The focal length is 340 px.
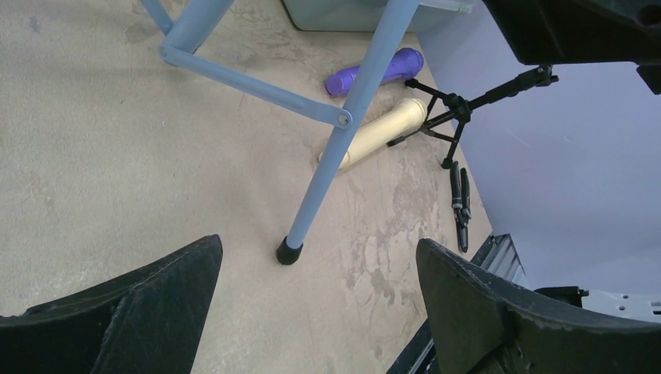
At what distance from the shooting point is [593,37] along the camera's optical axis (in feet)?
0.548

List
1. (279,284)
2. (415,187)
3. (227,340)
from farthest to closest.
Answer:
(415,187) > (279,284) > (227,340)

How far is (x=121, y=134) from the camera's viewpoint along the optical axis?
0.230 m

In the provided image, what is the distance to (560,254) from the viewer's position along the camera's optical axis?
0.672 m

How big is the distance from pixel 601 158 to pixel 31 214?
76.6 cm

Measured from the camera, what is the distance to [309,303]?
305 mm

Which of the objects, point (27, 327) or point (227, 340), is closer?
point (27, 327)

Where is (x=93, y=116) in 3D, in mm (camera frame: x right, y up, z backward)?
(-160, 48, -220)

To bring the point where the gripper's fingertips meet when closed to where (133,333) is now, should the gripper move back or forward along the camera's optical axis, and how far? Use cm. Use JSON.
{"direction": "back", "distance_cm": 6.6}

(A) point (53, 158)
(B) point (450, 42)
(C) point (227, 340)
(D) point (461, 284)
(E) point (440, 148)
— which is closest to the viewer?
(D) point (461, 284)

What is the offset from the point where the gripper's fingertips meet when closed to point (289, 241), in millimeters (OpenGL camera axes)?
(-29, -18, -125)

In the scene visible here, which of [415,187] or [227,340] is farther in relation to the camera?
[415,187]

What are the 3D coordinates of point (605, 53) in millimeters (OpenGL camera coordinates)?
(136, 68, -167)

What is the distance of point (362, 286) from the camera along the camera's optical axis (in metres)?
0.364

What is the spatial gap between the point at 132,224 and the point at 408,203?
0.350m

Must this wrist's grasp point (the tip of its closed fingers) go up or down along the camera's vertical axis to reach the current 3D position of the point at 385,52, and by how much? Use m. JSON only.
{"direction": "up", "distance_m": 0.089}

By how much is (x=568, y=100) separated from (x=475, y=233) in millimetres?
293

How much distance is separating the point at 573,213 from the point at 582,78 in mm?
249

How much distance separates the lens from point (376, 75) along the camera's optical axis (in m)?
0.167

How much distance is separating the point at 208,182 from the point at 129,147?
0.060 meters

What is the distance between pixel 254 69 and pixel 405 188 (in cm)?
26.3

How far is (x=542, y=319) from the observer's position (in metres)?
0.062

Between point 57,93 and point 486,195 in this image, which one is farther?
point 486,195

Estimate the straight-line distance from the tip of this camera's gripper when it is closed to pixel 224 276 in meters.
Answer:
0.138

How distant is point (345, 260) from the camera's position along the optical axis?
14.02 inches

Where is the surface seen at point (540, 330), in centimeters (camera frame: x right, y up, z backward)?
(3.7, -2.6, -6.0)

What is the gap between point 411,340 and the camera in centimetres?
39.8
